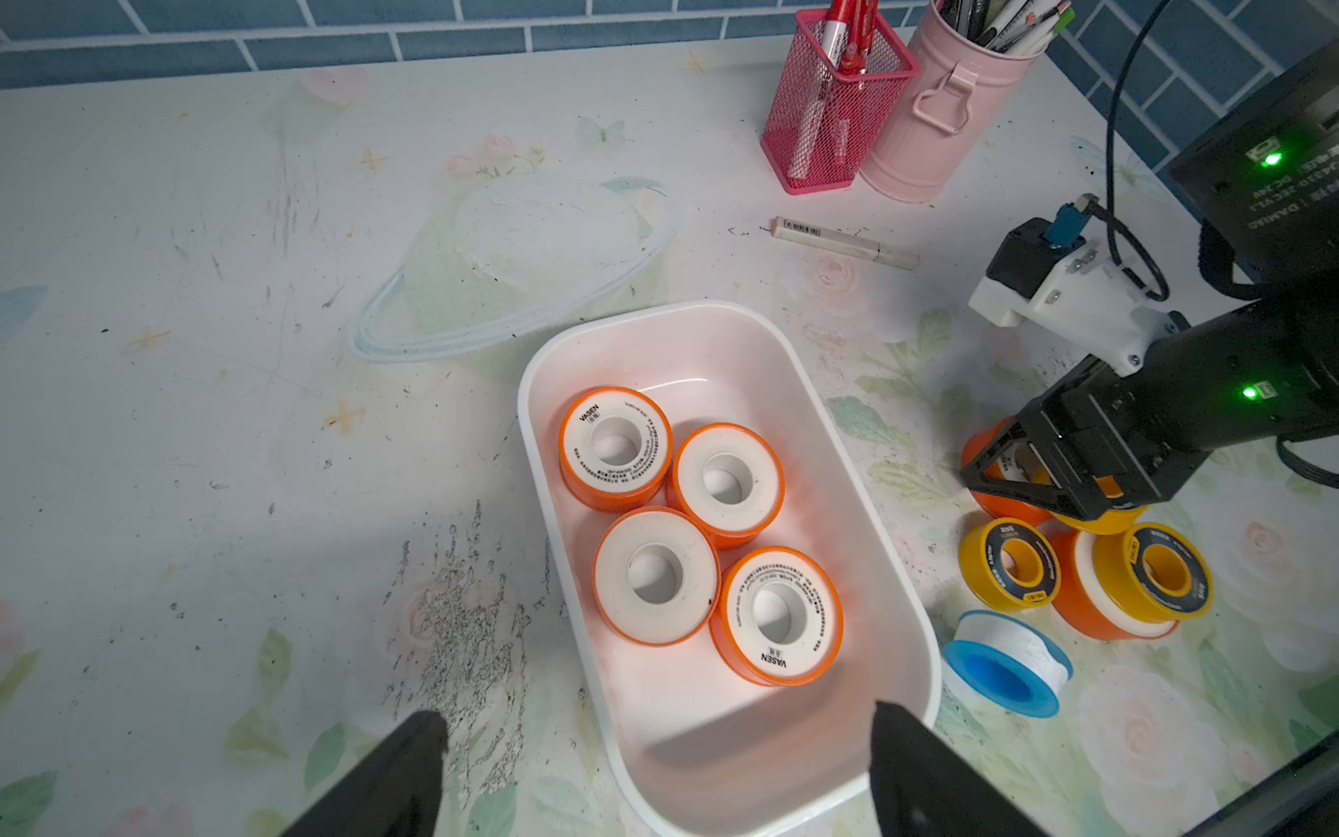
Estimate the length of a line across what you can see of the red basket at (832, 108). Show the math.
Actual span ≈ 9.2 cm
Edges: (778, 88), (886, 118)
Span in the image = √((886 − 778)² + (118 − 88)²) = 112 px
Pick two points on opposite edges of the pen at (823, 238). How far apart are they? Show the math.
Actual span ≈ 13.2 cm
Edges: (771, 225), (919, 262)
Span in the image = √((919 − 771)² + (262 − 225)²) = 153 px
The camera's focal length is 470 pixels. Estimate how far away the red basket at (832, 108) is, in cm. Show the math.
Distance = focal length × actual span / span in the image = 470 × 9.2 / 112 = 38.6 cm
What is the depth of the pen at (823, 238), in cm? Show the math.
Distance = focal length × actual span / span in the image = 470 × 13.2 / 153 = 40.5 cm
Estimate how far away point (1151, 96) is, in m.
0.52
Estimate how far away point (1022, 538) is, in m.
0.31
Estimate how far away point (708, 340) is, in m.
0.31
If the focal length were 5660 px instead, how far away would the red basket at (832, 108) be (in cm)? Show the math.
Distance = focal length × actual span / span in the image = 5660 × 9.2 / 112 = 464.9 cm
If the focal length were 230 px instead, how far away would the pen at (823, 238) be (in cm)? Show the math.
Distance = focal length × actual span / span in the image = 230 × 13.2 / 153 = 19.8 cm
